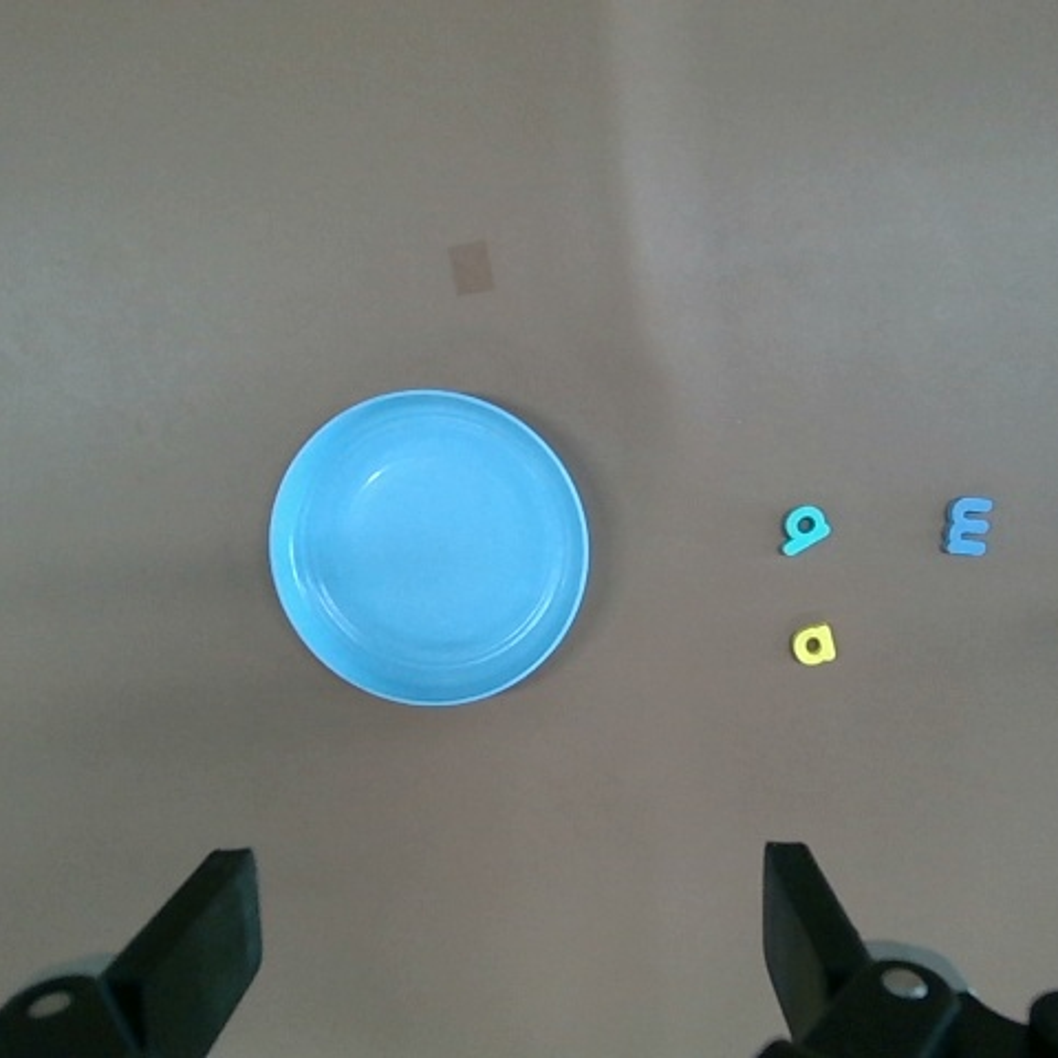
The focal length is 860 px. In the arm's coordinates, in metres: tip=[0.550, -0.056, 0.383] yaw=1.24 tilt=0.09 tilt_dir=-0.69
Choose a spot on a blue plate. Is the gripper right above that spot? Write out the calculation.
Blue plate: pixel (426, 530)
Where the gripper would land: (571, 534)
Gap right in the picture: about -0.094 m
Gap up in the picture: about 0.002 m
Picture right, in the arm's axes = (cos(yaw), sin(yaw)) = (cos(1.24), sin(1.24)) = (0.325, 0.946)
Picture up, in the arm's axes = (-sin(yaw), cos(yaw)) = (-0.946, 0.325)
Move = gap right * picture right + gap up * picture up = -0.094 * (0.325, 0.946) + 0.002 * (-0.946, 0.325) = (-0.032, -0.088) m
Target = tip + move = (0.550, -0.056) + (-0.032, -0.088) = (0.518, -0.144) m
Length of the move = sqrt((-0.032)^2 + (-0.088)^2) = 0.094 m
Lined up (within 0.02 m)? 0.094 >= 0.02, so no
